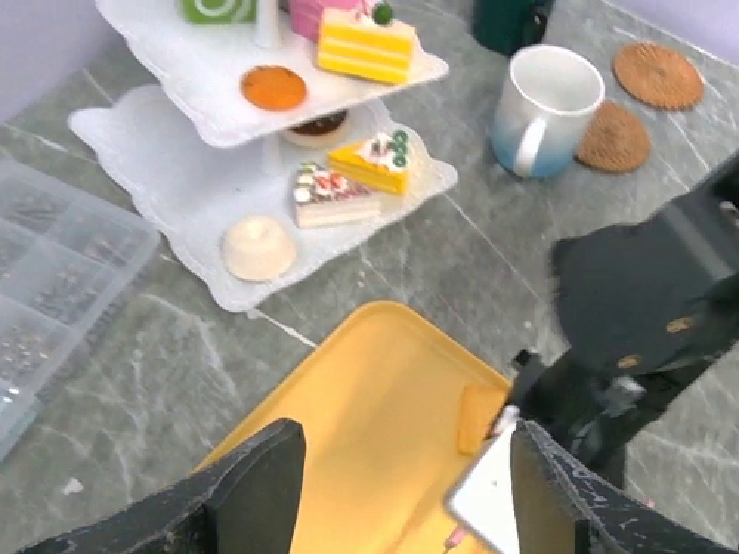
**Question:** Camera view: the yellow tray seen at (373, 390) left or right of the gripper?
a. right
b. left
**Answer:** b

